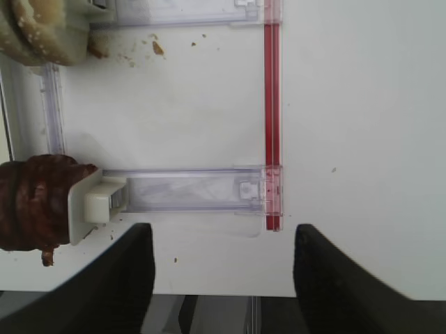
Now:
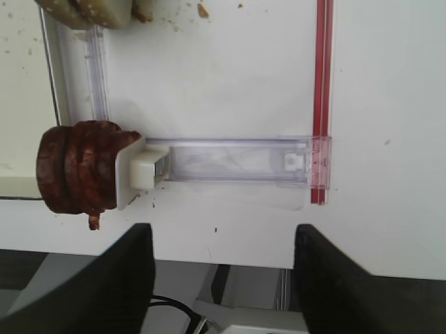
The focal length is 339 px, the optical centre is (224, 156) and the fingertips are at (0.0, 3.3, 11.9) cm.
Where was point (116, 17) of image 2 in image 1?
[69, 55]
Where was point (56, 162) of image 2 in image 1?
[6, 199]
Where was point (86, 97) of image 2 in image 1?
[42, 130]
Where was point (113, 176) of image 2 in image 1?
[65, 211]
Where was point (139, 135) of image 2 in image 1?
[95, 167]
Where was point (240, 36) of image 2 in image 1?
[194, 72]
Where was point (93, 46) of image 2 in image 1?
[49, 80]
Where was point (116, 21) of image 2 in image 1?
[68, 59]
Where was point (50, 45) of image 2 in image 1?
[3, 79]
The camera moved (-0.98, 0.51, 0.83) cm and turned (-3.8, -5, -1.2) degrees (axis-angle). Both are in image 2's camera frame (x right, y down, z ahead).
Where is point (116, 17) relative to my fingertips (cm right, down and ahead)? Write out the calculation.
In image 1: (69, 55)
Lens distortion: small
Without the rotation = (69, 55) rotated by (3.8, 5, 1.2) degrees = (103, 31)
Disparity in y = 31 - 17 = 14 px
Pixels from centre = 31 - 156 = -125 px
Depth = (focal length × move down - pixels from centre × move ahead) / disparity = (339 × 0.51 - (-125) × 0.83) / 14 = (172.89 - (-103.75)) / 14 = 276.64 / 14 = 19.8 cm
Right of the camera = (x - centre x) × depth / focal length = (116 - 224) × 19.8 / 339 = -6.3 cm
Down from the camera = (y - centre y) × depth / focal length = (17 - 156) × 19.8 / 339 = -8.1 cm
From the fingertips = (right, down, depth) - fingertips = (-6.3, -8.1, 19.8) - (0.0, 3.3, 11.9) = (-6.3, -11.4, 7.9) cm
Between the fingers? no
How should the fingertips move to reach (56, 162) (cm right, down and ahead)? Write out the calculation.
In image 1: (6, 199)
Lens distortion: small, but the point shifts too little to triangulate reliably
Estimated depth ≈ 20.6 cm
Right of the camera = (x - centre x) × depth / focal length = (56 - 224) × 20.6 / 339 = -10.2 cm
Down from the camera = (y - centre y) × depth / focal length = (162 - 156) × 20.6 / 339 = 0.4 cm
From the fingertips = (right, down, depth) - fingertips = (-10.2, 0.4, 20.6) - (0.0, 3.3, 11.9) = (-10.2, -2.9, 8.7) cm
Between the fingers? no
